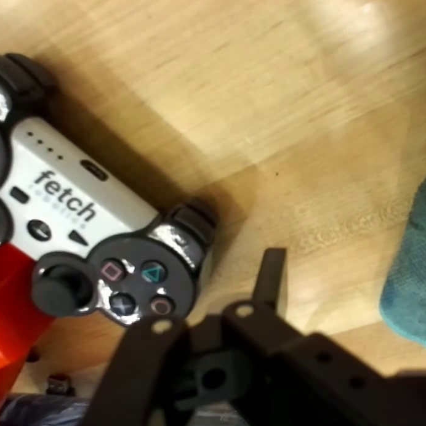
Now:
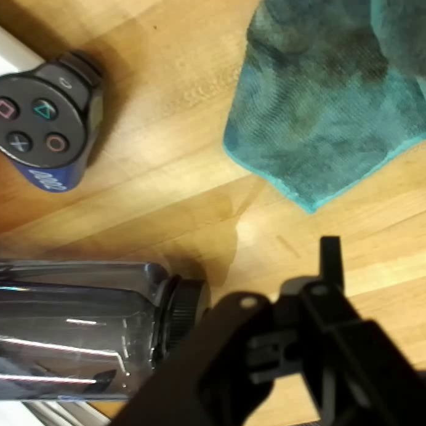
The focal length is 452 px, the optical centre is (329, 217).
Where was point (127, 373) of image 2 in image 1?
out of view
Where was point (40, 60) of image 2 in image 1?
[153, 213]
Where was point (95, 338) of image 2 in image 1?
out of view
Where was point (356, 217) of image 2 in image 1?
out of view
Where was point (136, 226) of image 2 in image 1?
hidden
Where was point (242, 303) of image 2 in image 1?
on the gripper
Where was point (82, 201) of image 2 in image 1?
hidden
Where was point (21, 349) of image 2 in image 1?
out of view
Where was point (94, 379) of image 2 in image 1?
out of view
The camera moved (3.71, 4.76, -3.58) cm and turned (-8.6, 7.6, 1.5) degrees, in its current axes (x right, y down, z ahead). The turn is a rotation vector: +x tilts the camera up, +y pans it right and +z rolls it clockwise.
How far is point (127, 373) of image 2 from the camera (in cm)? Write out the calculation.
Same point in image 1: out of view, so can't triangulate
Depth by eye ≈ 27.4 cm
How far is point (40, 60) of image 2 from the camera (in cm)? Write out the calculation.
Same point in image 1: (153, 213)
Lens distortion: small
Corrected for the turn = (153, 213) rotated by (8.6, -7.6, -1.5) degrees = (76, 148)
Disparity in y = 148 - 60 = 88 px
Pixels from centre = 148 - 217 = -69 px
Depth = (focal length * move down - pixels from centre * move ahead) / disparity = (452 * 4.76 - (-69) * (-3.58)) / 88 = (2151.52 - 247.02) / 88 = 1904.5 / 88 = 21.6 cm
